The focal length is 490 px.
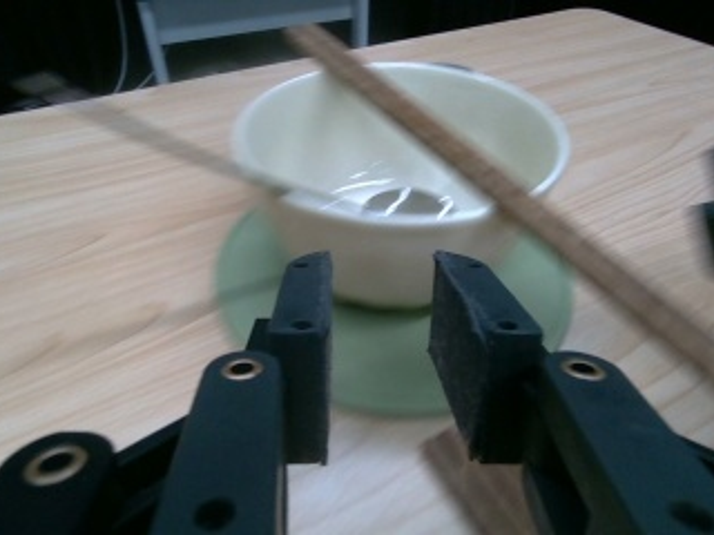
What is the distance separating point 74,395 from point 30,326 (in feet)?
0.212

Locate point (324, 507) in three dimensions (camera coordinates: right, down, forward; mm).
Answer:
(-14, 105, 211)

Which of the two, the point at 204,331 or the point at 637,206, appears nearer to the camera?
the point at 204,331

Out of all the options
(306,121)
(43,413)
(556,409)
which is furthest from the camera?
(306,121)

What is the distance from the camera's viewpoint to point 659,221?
387mm

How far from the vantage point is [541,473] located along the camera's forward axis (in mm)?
74

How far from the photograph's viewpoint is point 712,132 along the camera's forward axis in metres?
0.503

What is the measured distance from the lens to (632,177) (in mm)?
434

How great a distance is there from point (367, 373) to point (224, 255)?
137 millimetres

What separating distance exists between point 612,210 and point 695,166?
127 mm

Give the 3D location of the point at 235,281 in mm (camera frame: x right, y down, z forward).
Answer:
(-80, 9, 314)

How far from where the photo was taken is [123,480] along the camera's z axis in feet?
0.194

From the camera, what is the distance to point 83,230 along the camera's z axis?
0.344 meters

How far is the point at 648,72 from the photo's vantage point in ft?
2.045

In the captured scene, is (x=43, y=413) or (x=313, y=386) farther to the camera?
(x=43, y=413)

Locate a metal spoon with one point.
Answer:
(398, 201)

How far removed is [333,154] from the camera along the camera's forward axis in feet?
1.216

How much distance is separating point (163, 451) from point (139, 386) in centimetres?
20.8
